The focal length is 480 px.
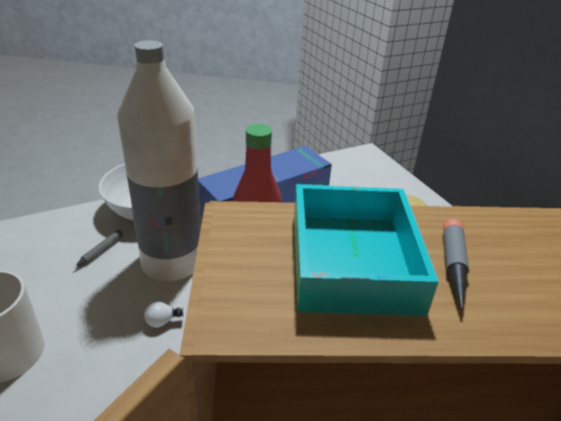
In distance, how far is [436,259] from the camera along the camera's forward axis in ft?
1.362

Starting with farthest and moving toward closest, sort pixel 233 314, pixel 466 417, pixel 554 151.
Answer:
1. pixel 554 151
2. pixel 466 417
3. pixel 233 314

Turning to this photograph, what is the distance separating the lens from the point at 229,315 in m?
0.355

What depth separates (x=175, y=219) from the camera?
0.609m

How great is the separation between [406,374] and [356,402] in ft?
0.235

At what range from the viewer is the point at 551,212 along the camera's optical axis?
0.480 metres

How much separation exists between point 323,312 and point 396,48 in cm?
117.7

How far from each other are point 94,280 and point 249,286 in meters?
0.364

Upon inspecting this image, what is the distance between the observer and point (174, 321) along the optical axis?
0.611 meters

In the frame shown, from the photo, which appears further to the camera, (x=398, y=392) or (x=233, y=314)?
(x=398, y=392)

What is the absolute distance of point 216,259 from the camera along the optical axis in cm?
40.2

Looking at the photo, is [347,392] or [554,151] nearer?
[347,392]

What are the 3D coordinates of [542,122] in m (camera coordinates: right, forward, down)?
(0.444, 0.810, -0.148)

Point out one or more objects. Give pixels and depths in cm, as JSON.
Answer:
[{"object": "bottle", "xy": [160, 166], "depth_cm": 55.8}, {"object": "bulb", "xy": [161, 314], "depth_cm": 58.6}]

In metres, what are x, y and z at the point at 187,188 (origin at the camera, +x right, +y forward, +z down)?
(-0.115, 0.596, -0.027)

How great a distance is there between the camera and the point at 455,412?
519 mm

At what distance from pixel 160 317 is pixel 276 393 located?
0.166 m

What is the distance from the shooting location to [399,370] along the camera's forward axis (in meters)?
0.557
